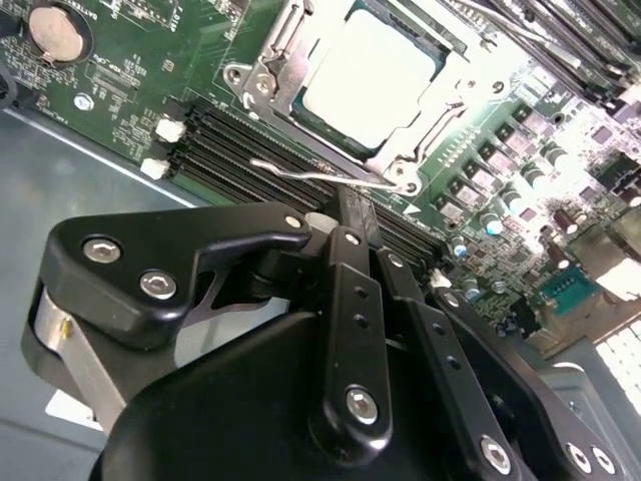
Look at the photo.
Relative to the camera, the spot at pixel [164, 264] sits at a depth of 3.0 in.
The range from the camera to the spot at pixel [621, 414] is 6.7 in.
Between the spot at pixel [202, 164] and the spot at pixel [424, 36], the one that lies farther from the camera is the spot at pixel [202, 164].
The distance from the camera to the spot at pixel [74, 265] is 2.7 in.
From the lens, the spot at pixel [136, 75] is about 6.6 in away.
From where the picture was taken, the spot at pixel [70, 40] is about 6.1 in away.
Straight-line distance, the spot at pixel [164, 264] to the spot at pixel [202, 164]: 4.7 in.
